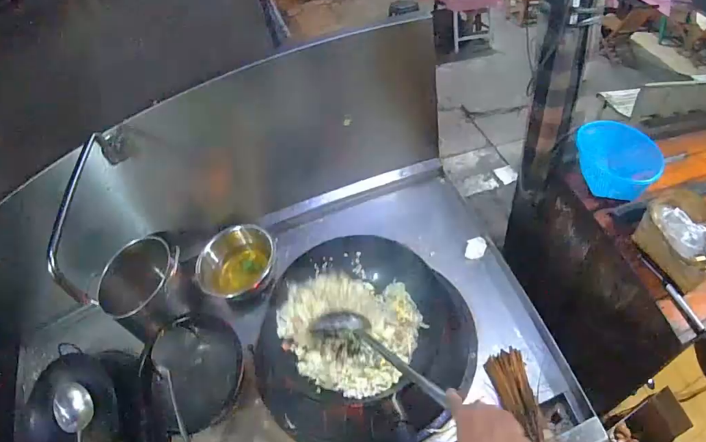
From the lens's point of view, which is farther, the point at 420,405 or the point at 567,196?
the point at 567,196

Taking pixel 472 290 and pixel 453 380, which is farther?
pixel 472 290

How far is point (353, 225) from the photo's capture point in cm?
111.2

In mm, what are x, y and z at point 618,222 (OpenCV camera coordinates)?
(588, -19, 811)

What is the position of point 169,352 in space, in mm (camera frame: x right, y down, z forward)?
(-449, 294, 911)

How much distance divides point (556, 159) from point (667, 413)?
0.952m

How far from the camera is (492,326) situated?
855 mm

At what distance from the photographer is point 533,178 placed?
40.18 inches

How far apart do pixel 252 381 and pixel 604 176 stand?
0.959 metres

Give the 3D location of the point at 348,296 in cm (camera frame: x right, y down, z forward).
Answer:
(-1.0, 16.1, 89.5)

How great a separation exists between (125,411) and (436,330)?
752mm

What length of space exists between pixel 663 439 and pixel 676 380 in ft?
0.893

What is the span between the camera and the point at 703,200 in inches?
30.54

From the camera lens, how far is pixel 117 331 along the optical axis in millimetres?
911

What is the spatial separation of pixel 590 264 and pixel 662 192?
0.261 meters

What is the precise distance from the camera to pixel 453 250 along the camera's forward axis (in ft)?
3.308

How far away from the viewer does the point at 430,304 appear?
34.53 inches

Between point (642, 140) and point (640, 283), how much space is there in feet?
1.225

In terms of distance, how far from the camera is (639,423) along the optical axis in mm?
1089

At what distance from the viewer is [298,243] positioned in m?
1.112
